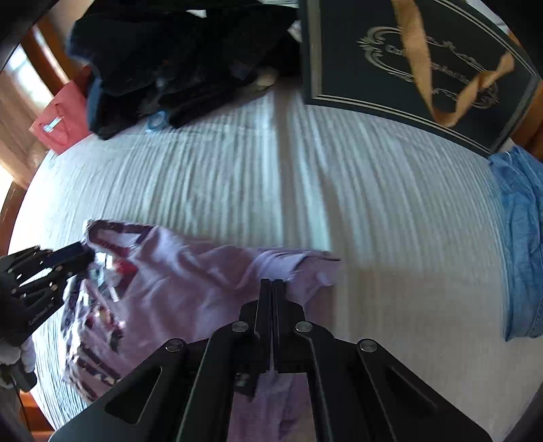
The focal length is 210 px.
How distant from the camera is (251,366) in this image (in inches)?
2.53

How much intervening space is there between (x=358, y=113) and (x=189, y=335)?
0.250 meters

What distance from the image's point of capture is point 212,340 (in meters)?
0.066

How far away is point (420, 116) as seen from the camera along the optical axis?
0.512 feet

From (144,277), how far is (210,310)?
52 millimetres

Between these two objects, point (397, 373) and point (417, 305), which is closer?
point (397, 373)

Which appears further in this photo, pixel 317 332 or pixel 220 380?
pixel 317 332

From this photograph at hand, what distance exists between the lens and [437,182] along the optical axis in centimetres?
14.5

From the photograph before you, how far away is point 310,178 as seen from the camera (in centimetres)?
16.2

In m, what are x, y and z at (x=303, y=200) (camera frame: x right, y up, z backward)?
(0.024, 0.023, -0.155)

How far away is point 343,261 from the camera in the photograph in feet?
0.440

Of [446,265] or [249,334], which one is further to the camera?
[446,265]

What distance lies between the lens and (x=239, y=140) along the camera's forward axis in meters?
0.190

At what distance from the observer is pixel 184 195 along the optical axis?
6.84 inches

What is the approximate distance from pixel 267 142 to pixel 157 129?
15.8 cm

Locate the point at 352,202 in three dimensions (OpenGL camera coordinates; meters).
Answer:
(0.062, 0.022, -0.150)

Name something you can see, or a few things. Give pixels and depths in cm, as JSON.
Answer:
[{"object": "shirt", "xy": [190, 282], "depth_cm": 11.7}]

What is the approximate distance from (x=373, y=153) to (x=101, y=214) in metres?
0.297
